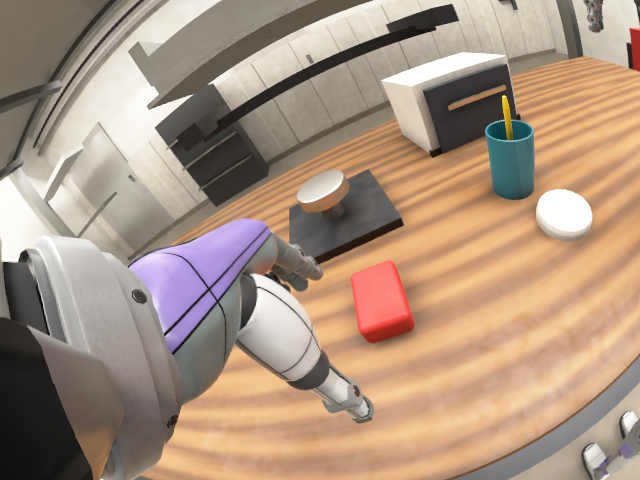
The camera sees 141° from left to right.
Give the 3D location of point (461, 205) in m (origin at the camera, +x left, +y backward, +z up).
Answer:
(-0.224, -0.366, 0.055)

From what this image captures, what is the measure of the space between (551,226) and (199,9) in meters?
4.40

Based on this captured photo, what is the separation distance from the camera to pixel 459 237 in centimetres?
32.8

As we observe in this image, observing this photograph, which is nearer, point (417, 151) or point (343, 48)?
point (417, 151)

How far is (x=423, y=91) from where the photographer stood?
409 mm

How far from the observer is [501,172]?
0.996 ft

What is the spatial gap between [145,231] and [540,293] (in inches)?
224.27

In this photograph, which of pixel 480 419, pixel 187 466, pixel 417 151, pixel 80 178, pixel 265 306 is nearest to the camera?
pixel 265 306

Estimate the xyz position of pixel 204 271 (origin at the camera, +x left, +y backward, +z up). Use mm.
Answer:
(34, -70, -9)

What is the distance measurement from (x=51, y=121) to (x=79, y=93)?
1.04 m

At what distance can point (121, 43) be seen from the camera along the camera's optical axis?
2.36 meters

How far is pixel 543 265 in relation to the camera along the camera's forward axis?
0.753 ft

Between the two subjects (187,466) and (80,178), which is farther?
(80,178)

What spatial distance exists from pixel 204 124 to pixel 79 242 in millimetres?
2116

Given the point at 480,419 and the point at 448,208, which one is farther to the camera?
the point at 448,208

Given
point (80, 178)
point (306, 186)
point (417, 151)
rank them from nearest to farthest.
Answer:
point (306, 186) → point (417, 151) → point (80, 178)

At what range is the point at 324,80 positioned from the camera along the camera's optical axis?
3.28 m

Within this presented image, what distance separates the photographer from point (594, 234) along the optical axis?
0.664 ft

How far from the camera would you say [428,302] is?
287 millimetres

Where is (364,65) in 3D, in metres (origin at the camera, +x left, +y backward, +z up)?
(-0.653, -3.171, 2.559)

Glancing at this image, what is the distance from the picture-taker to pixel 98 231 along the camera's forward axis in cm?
418.2

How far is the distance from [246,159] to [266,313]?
11.780 ft

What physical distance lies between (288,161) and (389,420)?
3.77 meters
